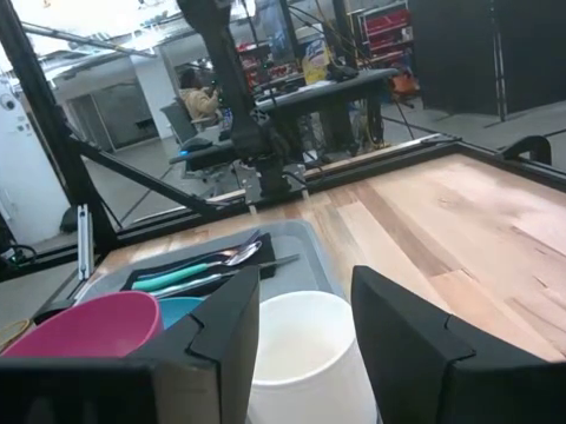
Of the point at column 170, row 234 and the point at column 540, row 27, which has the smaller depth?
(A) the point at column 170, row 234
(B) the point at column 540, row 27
(A) the point at column 170, row 234
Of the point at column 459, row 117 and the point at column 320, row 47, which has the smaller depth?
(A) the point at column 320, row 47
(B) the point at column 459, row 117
(A) the point at column 320, row 47
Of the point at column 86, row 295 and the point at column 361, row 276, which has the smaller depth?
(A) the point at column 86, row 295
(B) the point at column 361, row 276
(B) the point at column 361, row 276
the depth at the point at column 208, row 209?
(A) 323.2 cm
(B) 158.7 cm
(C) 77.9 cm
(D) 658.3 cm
(C) 77.9 cm
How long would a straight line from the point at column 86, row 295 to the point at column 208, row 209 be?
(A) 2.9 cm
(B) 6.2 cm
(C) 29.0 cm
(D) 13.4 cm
(C) 29.0 cm
